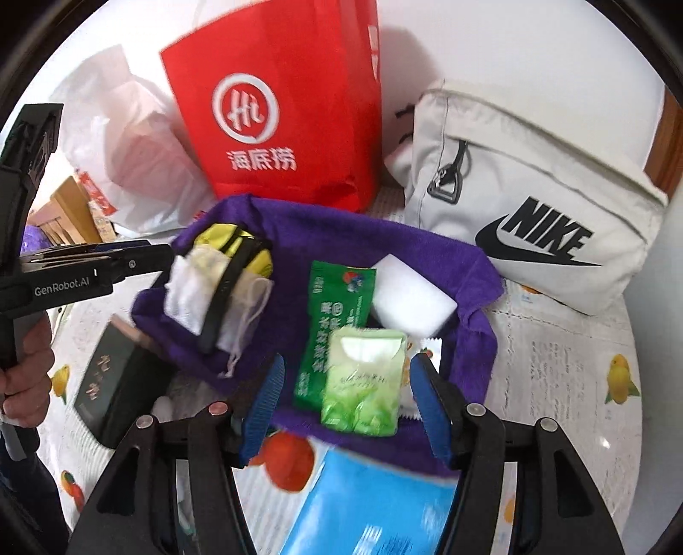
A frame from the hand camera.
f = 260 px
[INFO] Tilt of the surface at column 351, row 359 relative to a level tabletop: 19 deg
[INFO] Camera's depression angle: 52 deg
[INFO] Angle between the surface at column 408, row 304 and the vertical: 85 deg
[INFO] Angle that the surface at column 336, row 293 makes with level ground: 16 deg
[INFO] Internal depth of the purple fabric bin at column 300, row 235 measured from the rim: 34 mm
